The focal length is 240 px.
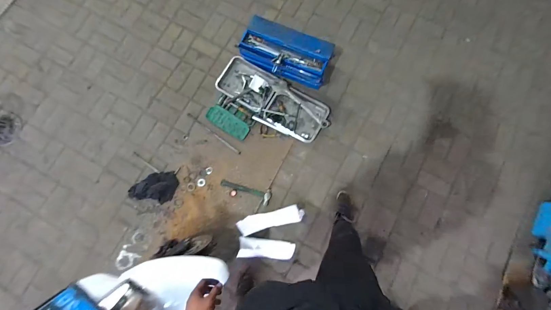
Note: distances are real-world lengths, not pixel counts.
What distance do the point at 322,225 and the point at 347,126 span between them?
632 millimetres

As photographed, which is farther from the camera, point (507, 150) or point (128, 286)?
point (507, 150)

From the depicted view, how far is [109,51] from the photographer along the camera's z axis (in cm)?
168.1

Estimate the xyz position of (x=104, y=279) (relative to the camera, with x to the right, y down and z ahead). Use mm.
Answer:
(-587, 429, 824)

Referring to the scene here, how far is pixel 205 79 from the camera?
164.5 cm

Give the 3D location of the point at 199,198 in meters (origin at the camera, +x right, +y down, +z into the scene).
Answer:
(-0.471, 0.270, 1.483)

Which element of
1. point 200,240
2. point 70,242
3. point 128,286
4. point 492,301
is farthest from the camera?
point 70,242

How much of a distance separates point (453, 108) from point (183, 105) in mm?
1723

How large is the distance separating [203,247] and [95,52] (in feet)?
5.073

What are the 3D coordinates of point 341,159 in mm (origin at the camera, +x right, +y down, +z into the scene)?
(420, 31, 1518)

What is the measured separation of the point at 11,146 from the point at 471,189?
286.2 centimetres

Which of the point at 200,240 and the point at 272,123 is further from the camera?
the point at 272,123

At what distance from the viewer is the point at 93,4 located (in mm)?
1682

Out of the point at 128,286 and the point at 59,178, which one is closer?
the point at 128,286

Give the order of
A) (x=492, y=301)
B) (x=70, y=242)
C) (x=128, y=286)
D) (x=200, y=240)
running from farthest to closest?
(x=70, y=242) → (x=492, y=301) → (x=200, y=240) → (x=128, y=286)

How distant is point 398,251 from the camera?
141.5cm

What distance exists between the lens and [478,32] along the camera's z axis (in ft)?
5.422

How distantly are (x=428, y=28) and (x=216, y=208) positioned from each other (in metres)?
1.757

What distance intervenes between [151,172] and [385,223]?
59.41 inches

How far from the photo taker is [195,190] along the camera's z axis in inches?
59.30

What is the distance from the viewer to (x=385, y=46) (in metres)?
1.561

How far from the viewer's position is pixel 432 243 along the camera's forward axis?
4.863 feet

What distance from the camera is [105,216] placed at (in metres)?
1.482
